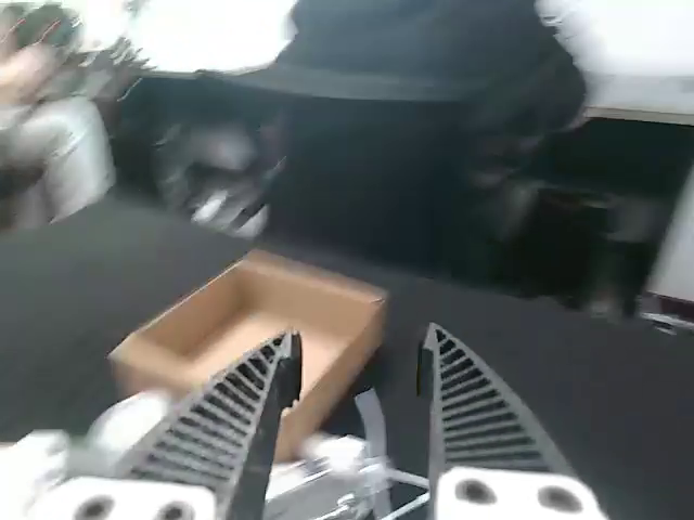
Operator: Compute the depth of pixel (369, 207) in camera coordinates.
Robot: Maybe 77.0 centimeters.
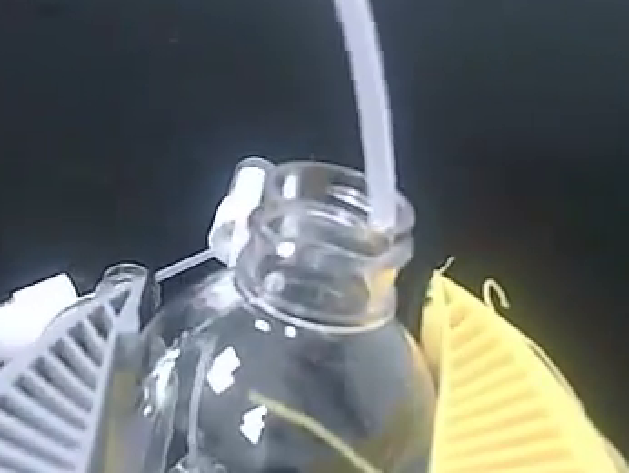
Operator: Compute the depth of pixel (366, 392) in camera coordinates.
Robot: Maybe 11.2 centimeters.
